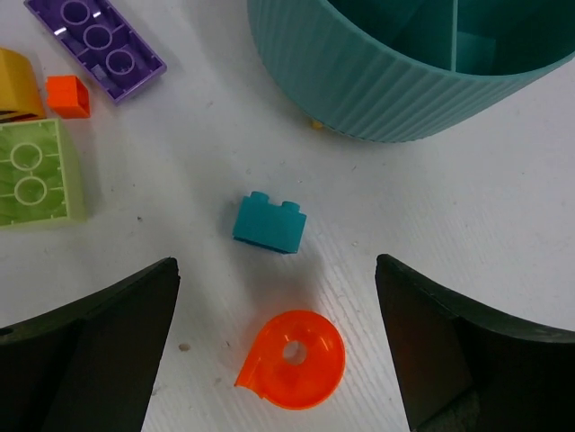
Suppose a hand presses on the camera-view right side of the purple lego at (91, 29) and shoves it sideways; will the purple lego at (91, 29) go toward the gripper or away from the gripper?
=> away from the gripper
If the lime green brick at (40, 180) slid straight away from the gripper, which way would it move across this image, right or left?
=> left
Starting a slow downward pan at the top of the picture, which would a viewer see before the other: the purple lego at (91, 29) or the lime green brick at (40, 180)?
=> the purple lego
